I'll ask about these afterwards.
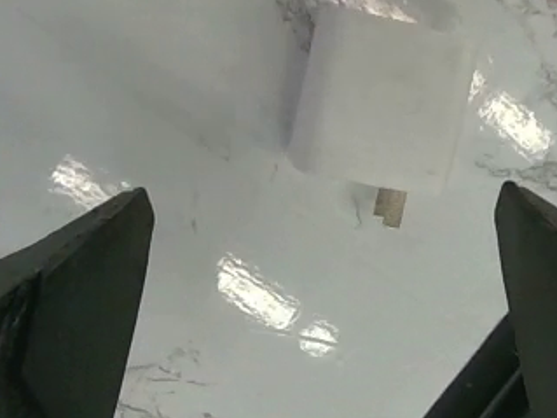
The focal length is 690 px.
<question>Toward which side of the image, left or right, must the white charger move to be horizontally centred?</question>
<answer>Left.</answer>
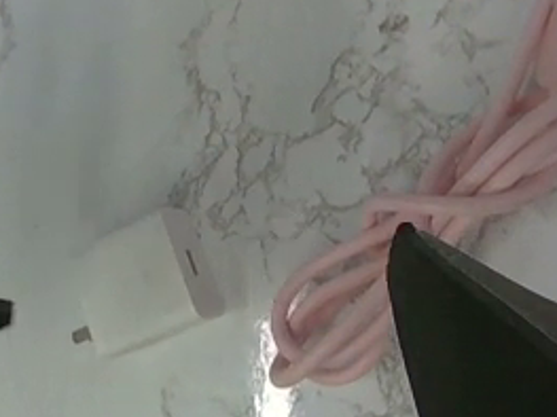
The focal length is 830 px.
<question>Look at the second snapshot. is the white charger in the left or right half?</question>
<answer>Left.</answer>
